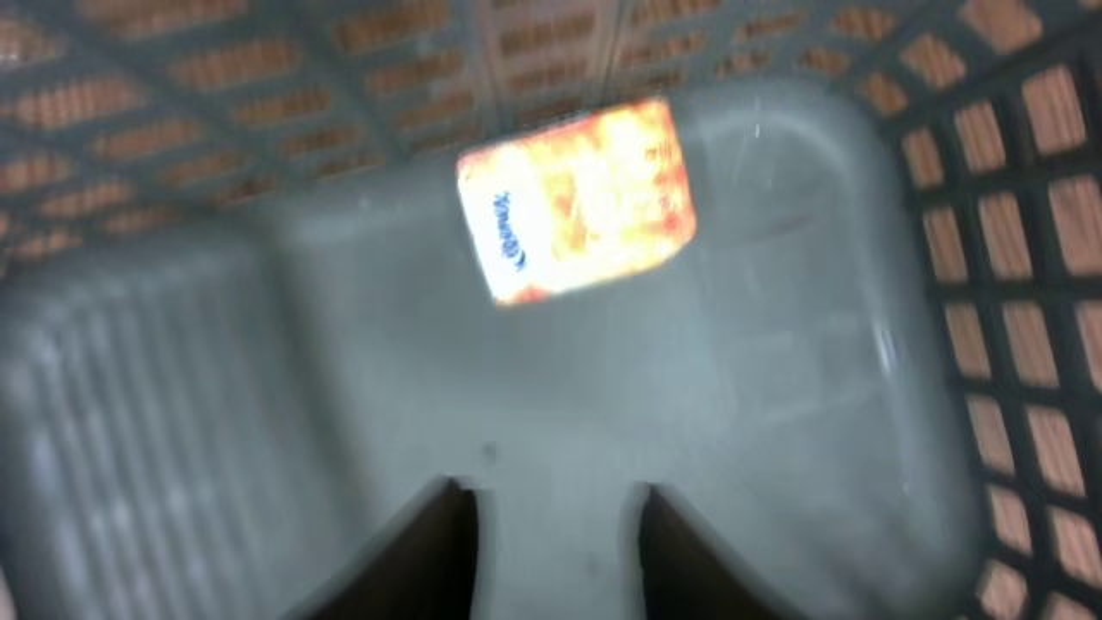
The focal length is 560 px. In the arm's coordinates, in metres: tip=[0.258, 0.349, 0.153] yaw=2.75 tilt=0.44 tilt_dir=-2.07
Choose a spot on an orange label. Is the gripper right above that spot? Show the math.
Orange label: at (579, 214)
Spot straight below the gripper: (535, 392)
Gap right in the picture ~ 0.015 m
Gap up in the picture ~ 0.067 m
Picture right, in the arm's axes = (cos(yaw), sin(yaw)) = (cos(2.75), sin(2.75)) = (-0.924, 0.382)
Picture up, in the arm's axes = (-sin(yaw), cos(yaw)) = (-0.382, -0.924)
Move = gap right * picture right + gap up * picture up = 0.015 * (-0.924, 0.382) + 0.067 * (-0.382, -0.924) = (-0.039, -0.056) m
New position = tip + move = (0.258, 0.349) + (-0.039, -0.056) = (0.219, 0.293) m
Distance to move = sqrt((-0.039)**2 + (-0.056)**2) = 0.068 m
Lined up (within 0.02 m)? 0.068 >= 0.02, so no
